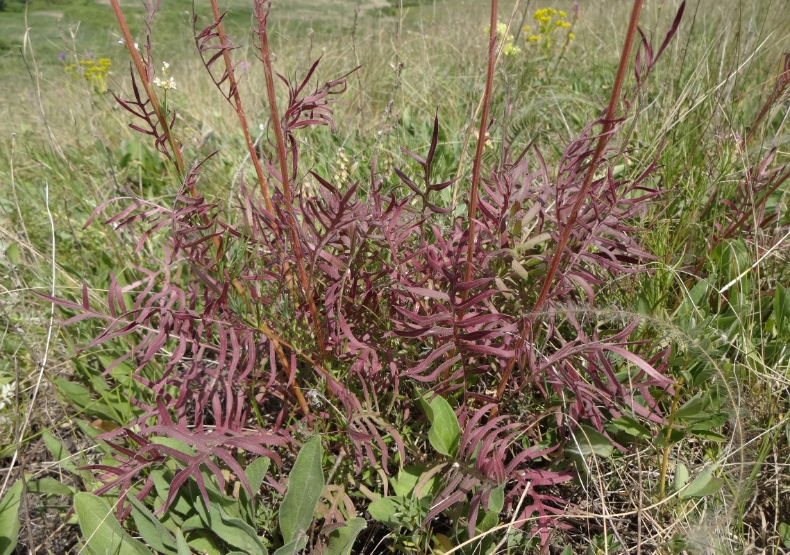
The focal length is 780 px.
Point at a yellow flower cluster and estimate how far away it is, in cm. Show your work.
Position in the image: (550, 29)
Edge pixels: (534, 43), (574, 12)
Span in pixels = √((574 − 534)² + (43 − 12)²) = 51 px
Physical span ≈ 6.9 cm
Distance = focal length × physical span / span in pixels = 780 × 6.9 / 51 = 105.5 cm
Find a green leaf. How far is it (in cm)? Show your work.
Position in the image: (303, 491)
Edge pixels: (288, 543), (316, 436)
Span in pixels = √((316 − 288)² + (543 − 436)²) = 111 px
Physical span ≈ 7.4 cm
Distance = focal length × physical span / span in pixels = 780 × 7.4 / 111 = 52.0 cm
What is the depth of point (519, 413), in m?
0.559
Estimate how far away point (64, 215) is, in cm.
79.2
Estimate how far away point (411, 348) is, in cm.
54.6
